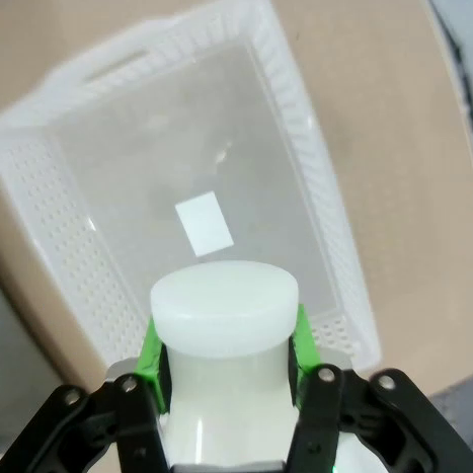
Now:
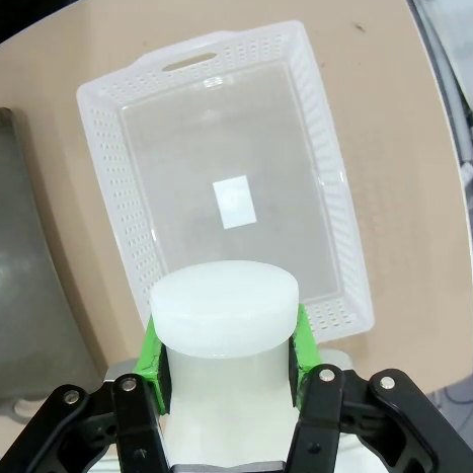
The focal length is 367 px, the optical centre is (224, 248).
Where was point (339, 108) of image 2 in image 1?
[323, 92]
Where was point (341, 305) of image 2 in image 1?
[340, 325]
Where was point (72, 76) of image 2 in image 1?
out of view
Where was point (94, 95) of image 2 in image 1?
[10, 128]
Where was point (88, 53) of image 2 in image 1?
[4, 66]
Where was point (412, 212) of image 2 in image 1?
[419, 209]
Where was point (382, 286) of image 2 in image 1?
[386, 295]
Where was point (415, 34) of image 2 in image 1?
out of view
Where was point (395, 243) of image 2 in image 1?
[400, 247]
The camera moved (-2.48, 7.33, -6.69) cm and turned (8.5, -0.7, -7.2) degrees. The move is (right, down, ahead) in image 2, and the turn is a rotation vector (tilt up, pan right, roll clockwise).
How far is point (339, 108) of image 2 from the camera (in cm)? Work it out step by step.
In image 1: (323, 92)
Lens distortion: too large to triangulate
Depth by eye ≈ 35.8 cm
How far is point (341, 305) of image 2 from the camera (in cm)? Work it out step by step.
In image 1: (340, 325)
Lens distortion: too large to triangulate
Depth by eye ≈ 37.3 cm
